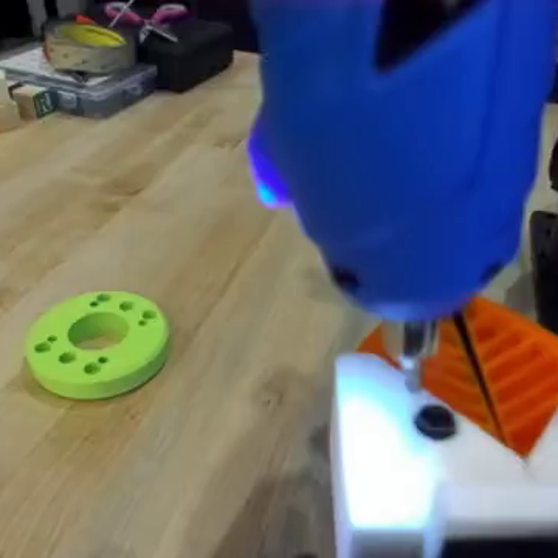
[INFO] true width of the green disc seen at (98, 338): 0.087 m
